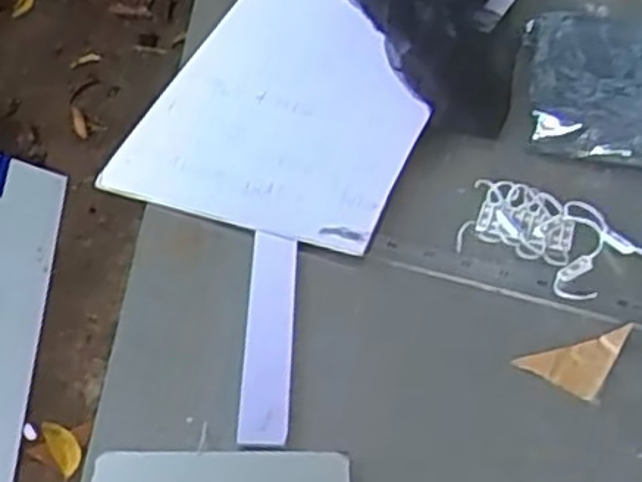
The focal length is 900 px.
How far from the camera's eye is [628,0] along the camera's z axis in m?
0.86

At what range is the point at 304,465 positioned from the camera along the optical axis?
1.630 feet

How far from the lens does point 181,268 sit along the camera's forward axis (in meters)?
0.59

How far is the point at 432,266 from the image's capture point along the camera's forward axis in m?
0.60

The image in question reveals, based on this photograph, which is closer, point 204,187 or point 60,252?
point 204,187

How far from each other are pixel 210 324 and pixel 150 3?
1.77 m

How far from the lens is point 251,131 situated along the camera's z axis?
0.68 m

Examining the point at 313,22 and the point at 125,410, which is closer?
the point at 125,410

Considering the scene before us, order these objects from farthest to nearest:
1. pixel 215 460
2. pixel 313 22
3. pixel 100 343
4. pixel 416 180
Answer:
pixel 100 343
pixel 313 22
pixel 416 180
pixel 215 460

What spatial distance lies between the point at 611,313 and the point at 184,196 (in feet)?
0.96

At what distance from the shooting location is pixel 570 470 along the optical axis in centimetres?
50.6

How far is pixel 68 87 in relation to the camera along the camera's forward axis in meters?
1.87

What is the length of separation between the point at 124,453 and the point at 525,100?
0.41m

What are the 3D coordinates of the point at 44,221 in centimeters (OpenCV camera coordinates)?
(-50.1, -3.6, 162.8)

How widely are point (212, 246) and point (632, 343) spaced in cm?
27.4

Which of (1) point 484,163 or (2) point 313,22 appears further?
(2) point 313,22

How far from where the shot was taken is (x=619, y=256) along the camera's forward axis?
0.60 m

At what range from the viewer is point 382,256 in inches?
23.76

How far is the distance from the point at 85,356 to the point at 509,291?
3.311ft

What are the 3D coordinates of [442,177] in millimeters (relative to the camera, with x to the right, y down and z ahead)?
(87, -46, 649)

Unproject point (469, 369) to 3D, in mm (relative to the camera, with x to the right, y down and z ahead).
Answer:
(90, 78, 549)

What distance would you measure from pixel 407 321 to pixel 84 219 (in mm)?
1181

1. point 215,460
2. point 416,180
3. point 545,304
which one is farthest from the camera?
point 416,180
